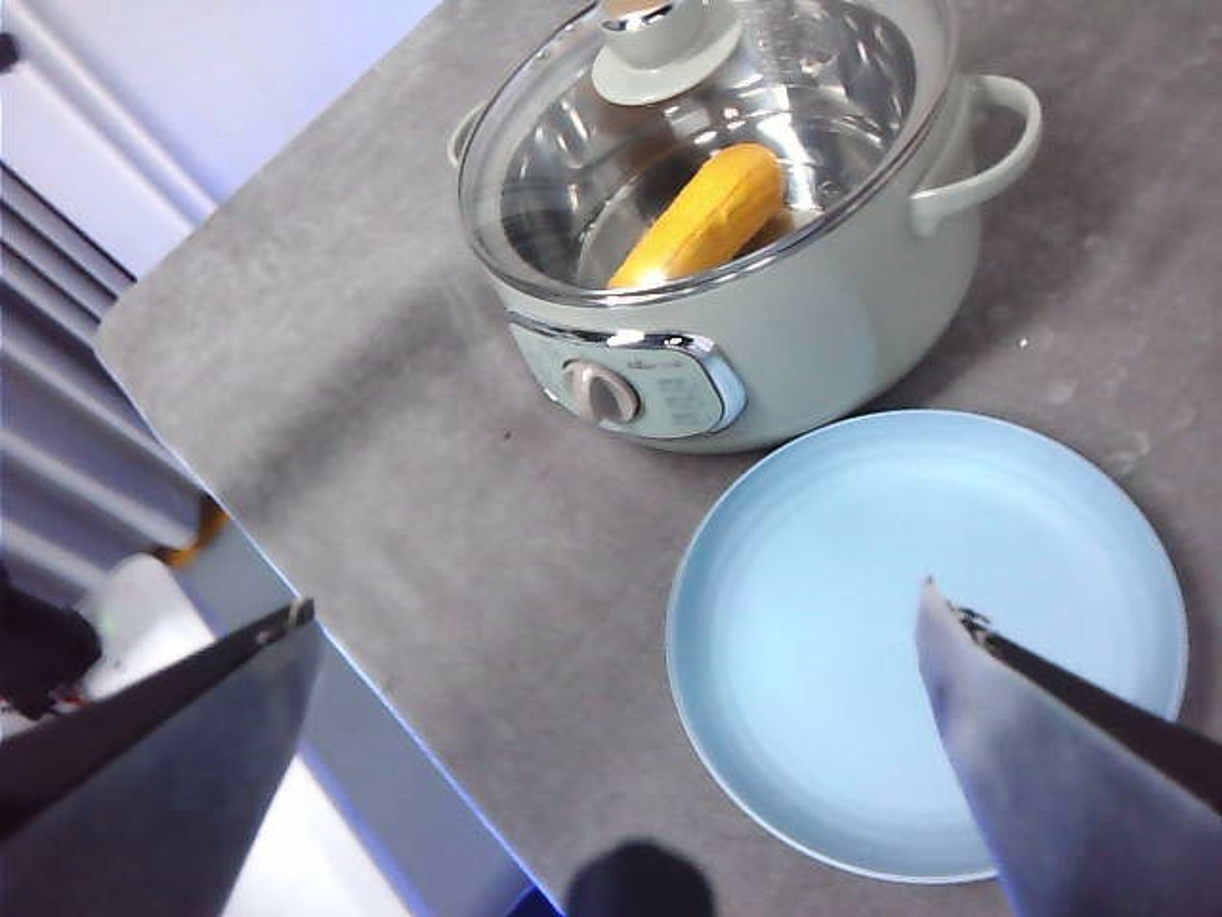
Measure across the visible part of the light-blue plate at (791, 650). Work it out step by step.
Actual span ≈ 20.2 cm
Edges: (729, 795), (1099, 472)
Span in pixels = √((1099 - 729)² + (795 - 472)²) = 491 px
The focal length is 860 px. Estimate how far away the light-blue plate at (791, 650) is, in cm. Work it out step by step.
Distance from the camera = focal length · actual span / span in pixels = 860 · 20.2 / 491 = 35.4 cm
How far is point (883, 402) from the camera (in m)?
0.441
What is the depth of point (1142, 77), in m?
0.497
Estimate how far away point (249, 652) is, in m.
0.107
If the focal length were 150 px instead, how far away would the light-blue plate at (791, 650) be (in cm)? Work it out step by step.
Distance from the camera = focal length · actual span / span in pixels = 150 · 20.2 / 491 = 6.2 cm
